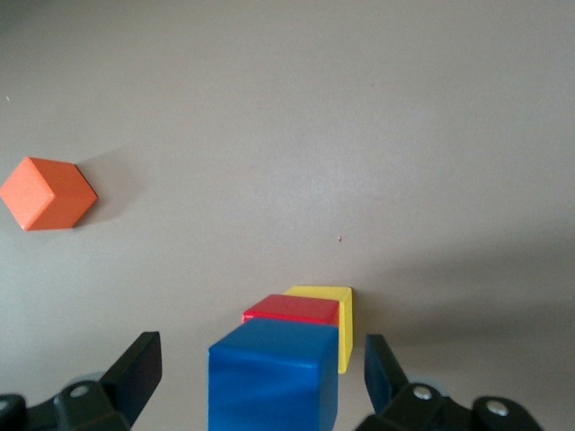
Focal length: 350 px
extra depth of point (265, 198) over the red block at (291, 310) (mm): 98
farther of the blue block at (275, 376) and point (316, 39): point (316, 39)
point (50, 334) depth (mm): 376
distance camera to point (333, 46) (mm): 283
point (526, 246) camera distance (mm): 245
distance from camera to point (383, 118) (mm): 272
